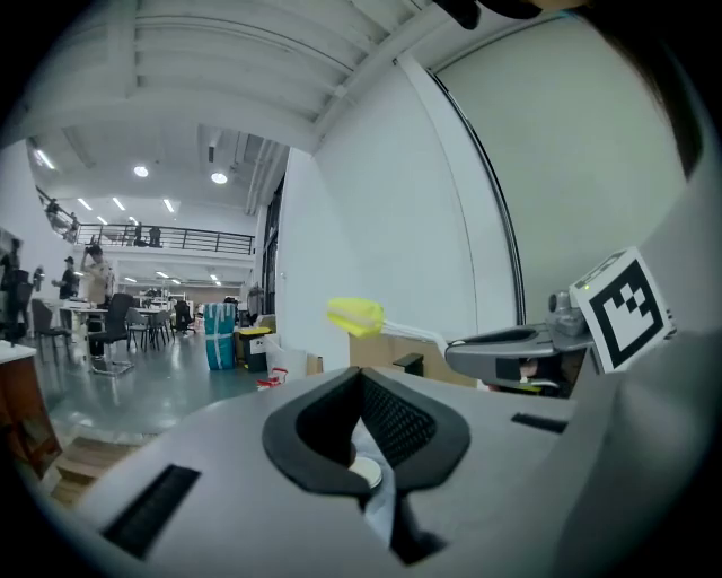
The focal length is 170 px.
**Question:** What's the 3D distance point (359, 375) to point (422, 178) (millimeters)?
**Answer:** Approximately 711 mm.

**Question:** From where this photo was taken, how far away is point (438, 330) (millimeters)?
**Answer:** 512 mm.

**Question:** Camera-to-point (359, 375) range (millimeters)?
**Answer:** Close to 102 mm.

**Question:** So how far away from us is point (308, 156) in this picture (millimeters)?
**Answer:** That's 1731 mm.

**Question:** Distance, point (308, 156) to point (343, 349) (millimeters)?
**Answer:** It's about 2169 mm.

